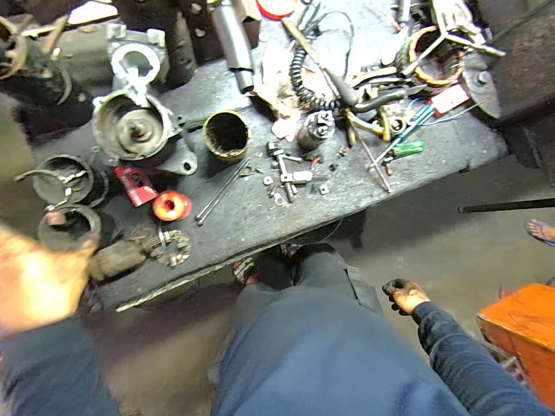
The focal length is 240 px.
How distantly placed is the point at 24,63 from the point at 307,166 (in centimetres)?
45.0

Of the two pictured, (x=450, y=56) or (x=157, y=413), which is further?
(x=157, y=413)

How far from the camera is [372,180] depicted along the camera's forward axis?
54.2 centimetres

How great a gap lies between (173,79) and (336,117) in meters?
0.322

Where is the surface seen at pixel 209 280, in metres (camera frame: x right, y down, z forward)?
(-0.335, 0.356, 1.183)

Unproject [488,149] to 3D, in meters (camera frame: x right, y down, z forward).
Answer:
(0.484, -0.135, 0.554)

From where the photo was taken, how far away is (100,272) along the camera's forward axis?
411 mm

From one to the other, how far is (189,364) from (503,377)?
1.275 meters

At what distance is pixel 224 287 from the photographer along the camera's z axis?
3.926 feet

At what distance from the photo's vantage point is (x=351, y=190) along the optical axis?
537 mm

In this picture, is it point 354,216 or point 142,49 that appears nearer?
point 142,49

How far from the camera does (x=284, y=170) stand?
509 mm

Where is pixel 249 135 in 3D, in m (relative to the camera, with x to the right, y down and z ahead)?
(-0.047, -0.121, 0.402)

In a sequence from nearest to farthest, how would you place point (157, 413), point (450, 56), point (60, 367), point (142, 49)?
point (60, 367) → point (142, 49) → point (450, 56) → point (157, 413)

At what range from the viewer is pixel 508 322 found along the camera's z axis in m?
1.234

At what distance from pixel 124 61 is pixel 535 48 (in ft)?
2.255

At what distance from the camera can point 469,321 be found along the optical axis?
57.14 inches

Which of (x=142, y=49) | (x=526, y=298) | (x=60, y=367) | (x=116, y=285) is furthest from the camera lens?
(x=526, y=298)

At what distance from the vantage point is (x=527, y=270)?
1.498 m

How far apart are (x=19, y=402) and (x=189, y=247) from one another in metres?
0.285

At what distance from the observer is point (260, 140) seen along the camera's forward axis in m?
0.509

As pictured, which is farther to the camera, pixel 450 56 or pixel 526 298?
pixel 526 298

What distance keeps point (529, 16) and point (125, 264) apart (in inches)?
33.06
